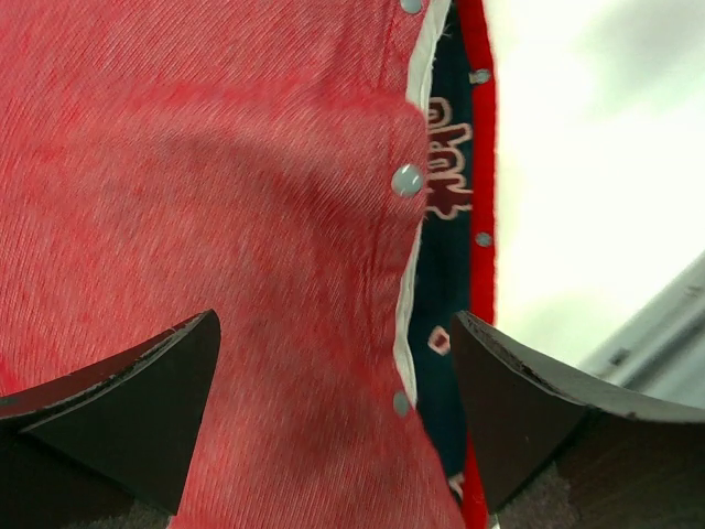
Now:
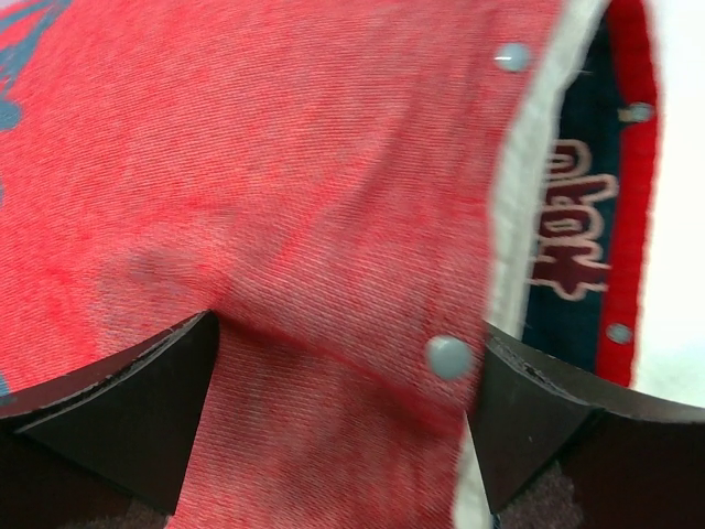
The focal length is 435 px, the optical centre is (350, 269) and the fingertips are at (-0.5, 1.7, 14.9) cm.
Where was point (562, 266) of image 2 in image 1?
[439, 194]
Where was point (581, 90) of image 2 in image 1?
[442, 59]
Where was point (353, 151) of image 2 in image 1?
[308, 54]
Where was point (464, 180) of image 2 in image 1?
[389, 83]
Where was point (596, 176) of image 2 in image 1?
[457, 125]
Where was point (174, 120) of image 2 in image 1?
[150, 20]
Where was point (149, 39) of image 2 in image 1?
out of view
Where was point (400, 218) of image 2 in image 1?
[352, 101]
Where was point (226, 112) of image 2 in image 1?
[200, 17]
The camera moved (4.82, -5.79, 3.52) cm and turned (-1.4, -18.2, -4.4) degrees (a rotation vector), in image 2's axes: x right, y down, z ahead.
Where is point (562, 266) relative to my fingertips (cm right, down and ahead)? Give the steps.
Match in image 1: (439, 194)
Lens distortion: small
Corrected for the turn = (439, 194) rotated by (1.4, 18.2, 4.4) degrees = (607, 186)
Parallax in y = 186 − 266 = -80 px
Pixels from centre = 186 − 269 = -83 px
Depth = (focal length × move down − pixels from centre × move ahead) / parallax = (435 × (-5.79) − (-83) × 3.52) / (-80) = (-2518.65 − (-292.16)) / (-80) = -2226.49 / (-80) = 27.8 cm
Right of the camera = (x − centre x) × depth / focal length = (562 − 350) × 27.8 / 435 = 13.5 cm
Down from the camera = (y − centre y) × depth / focal length = (266 − 269) × 27.8 / 435 = -0.2 cm
Offset = (right, down, depth) − fingertips = (13.5, -0.2, 27.8) − (-0.5, 1.7, 14.9) = (14.0, -1.9, 12.9) cm
Is that point where the fingertips would close? no
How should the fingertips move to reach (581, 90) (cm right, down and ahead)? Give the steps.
Match in image 1: (442, 59)
Lens distortion: small
Corrected for the turn = (442, 59) rotated by (1.4, 18.2, 4.4) degrees = (625, 30)
Parallax in y = 30 − 90 = -60 px
Pixels from centre = 30 − 269 = -239 px
Depth = (focal length × move down − pixels from centre × move ahead) / parallax = (435 × (-5.79) − (-239) × 3.52) / (-60) = (-2518.65 − (-841.28)) / (-60) = -1677.37 / (-60) = 28.0 cm
Right of the camera ≈ 15.1 cm
Down from the camera ≈ -11.7 cm
Offset = (right, down, depth) − fingertips = (15.1, -11.7, 28.0) − (-0.5, 1.7, 14.9) = (15.6, -13.4, 13.1) cm
Is that point where the fingertips would close? no
